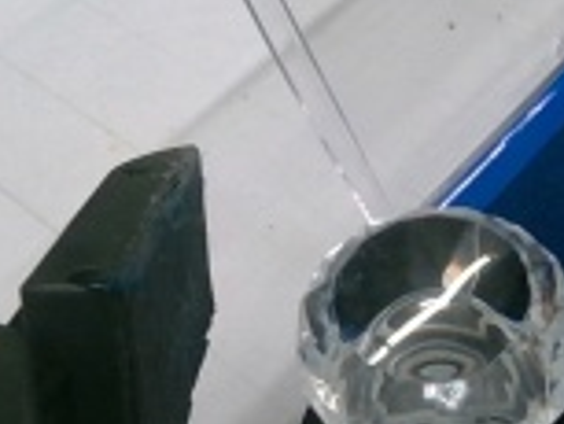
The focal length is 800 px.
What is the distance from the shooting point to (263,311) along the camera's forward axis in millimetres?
179

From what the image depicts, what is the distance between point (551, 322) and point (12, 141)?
0.574ft

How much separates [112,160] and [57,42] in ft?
0.18

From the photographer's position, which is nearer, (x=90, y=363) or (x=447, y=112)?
(x=90, y=363)

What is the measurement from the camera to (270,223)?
0.19m

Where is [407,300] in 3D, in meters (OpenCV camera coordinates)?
(0.016, 0.011, 0.098)

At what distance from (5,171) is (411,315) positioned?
15.4 cm

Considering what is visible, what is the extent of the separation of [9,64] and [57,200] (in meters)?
0.06

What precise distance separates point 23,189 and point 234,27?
0.245 ft

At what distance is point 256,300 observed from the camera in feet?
0.59

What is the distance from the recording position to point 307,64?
21.1 centimetres

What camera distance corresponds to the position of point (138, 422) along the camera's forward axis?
0.08 meters

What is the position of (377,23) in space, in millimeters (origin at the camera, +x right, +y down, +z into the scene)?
(27, -52, 225)

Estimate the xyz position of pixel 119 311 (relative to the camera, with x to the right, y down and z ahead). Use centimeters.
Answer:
(-1.6, 1.0, 8.0)

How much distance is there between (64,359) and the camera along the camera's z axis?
0.08 metres

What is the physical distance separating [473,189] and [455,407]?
8.2 cm

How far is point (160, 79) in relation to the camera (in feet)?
0.76

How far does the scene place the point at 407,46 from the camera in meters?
0.22

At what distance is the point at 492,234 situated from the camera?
0.09 meters
